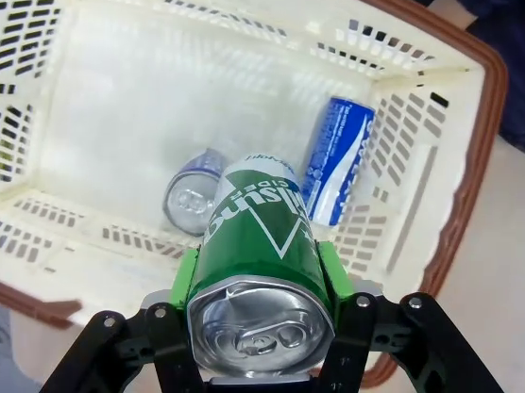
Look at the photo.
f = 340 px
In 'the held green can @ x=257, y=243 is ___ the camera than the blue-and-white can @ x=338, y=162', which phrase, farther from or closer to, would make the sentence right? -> closer to
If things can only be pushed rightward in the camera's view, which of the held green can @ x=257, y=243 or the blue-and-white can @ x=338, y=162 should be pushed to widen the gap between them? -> the blue-and-white can
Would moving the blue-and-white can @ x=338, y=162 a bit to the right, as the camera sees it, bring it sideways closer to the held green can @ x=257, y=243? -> no
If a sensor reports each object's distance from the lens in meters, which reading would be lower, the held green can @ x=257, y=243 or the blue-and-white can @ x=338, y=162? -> the held green can
